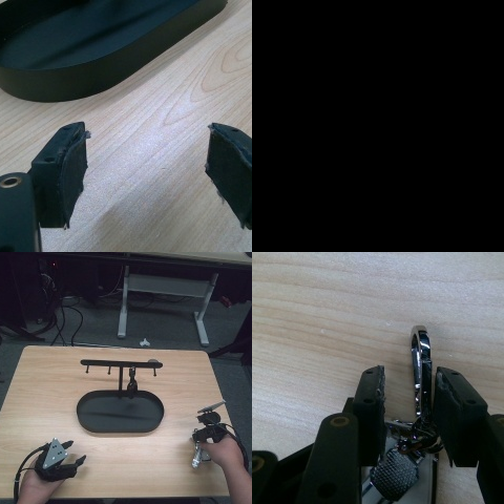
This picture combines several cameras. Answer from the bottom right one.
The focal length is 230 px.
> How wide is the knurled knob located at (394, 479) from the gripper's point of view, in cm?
1.6 cm
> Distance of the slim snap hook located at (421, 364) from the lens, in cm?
9.0 cm
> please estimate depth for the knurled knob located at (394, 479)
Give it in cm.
8.0 cm
